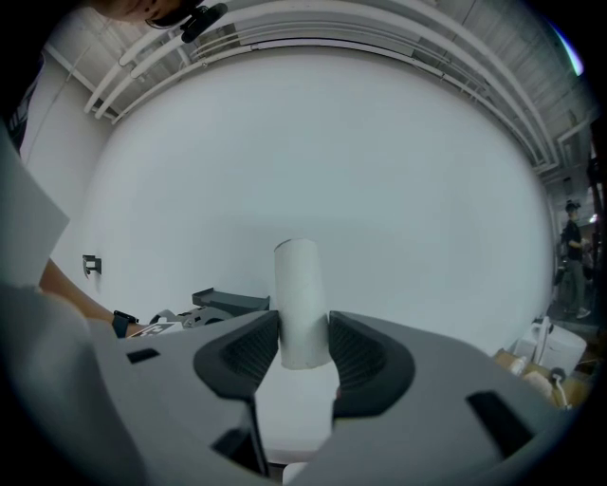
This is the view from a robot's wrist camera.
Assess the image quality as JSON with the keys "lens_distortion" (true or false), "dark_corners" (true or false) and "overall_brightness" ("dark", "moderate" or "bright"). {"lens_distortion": true, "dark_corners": true, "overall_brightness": "moderate"}
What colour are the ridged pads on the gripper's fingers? The ridged pads are black.
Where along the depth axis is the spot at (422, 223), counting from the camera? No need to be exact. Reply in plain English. It's about 358 millimetres away.
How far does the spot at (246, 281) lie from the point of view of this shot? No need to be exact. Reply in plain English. 354 millimetres or so.
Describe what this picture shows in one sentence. A wide-angle view from a gripper shows its two dark-padded fingers holding a pale cylinder in front of a large plain wall, with a person's arm at the left and another person standing in the background at the right.
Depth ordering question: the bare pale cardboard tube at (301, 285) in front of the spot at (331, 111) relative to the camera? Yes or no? yes
